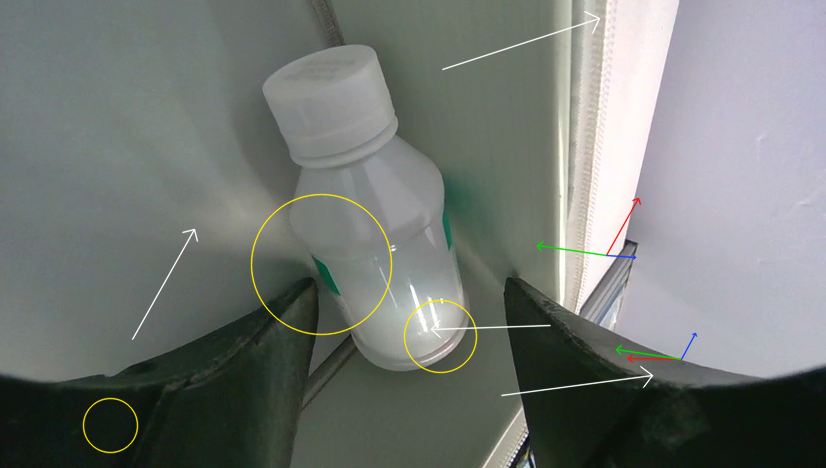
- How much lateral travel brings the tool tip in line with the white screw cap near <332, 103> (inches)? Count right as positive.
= -0.6
